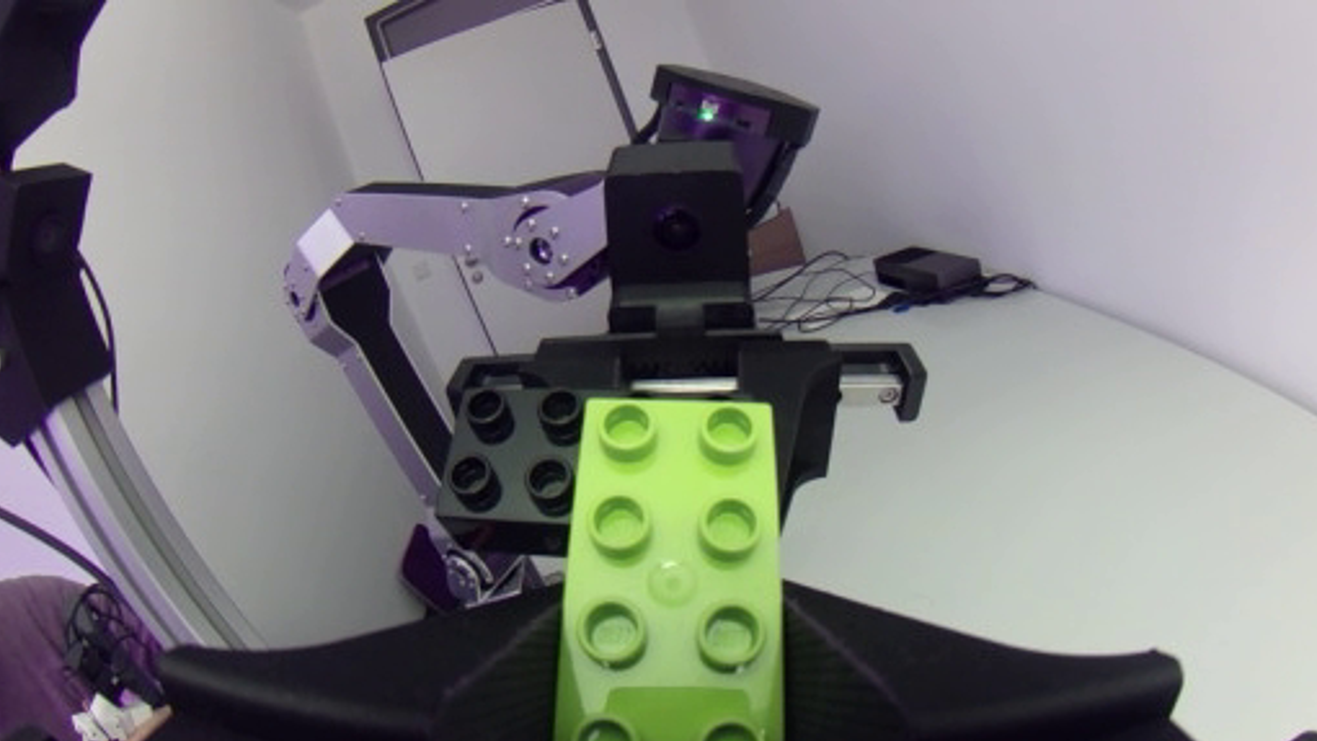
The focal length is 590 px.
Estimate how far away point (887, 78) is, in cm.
105.8
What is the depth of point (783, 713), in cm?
8.1
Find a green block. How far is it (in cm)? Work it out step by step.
Position in the image: (670, 644)
Opposite edges: (568, 598), (779, 604)
Apparent size = √((779 − 568)² + (604 − 598)²) = 211 px
Physical size ≈ 3.4 cm
Depth = focal length × physical size ÷ apparent size = 590 × 3.4 ÷ 211 = 9.5 cm
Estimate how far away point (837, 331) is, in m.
1.040
